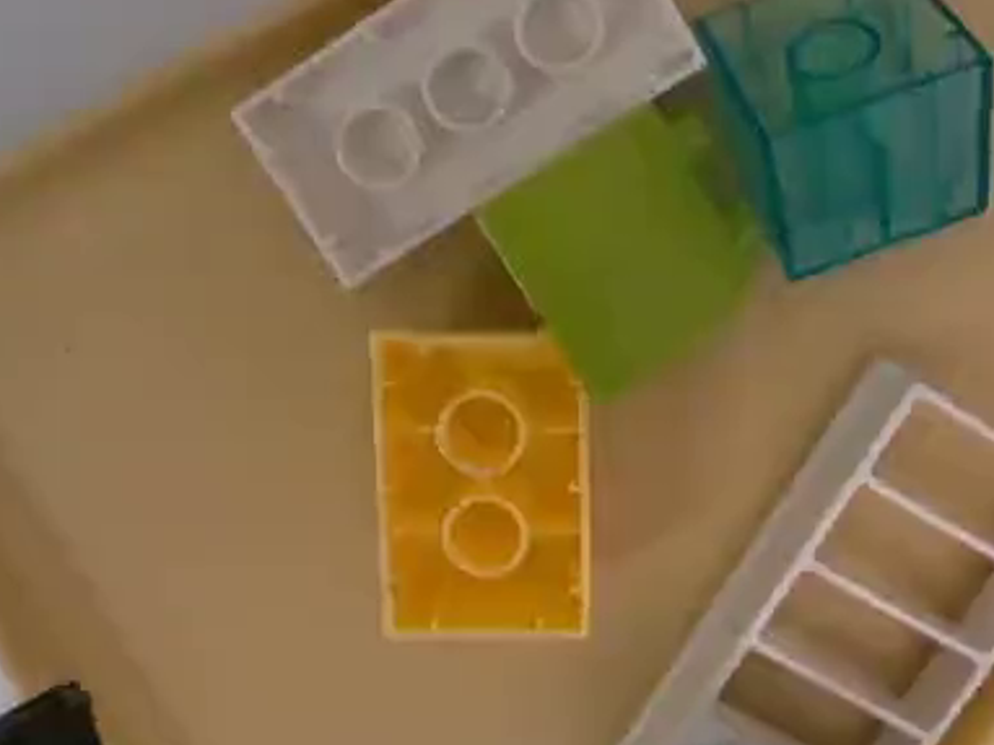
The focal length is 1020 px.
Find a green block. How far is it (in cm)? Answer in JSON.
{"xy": [616, 255], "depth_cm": 14.3}
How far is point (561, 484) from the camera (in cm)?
15.7
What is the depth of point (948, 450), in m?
0.174
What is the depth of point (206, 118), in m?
0.168
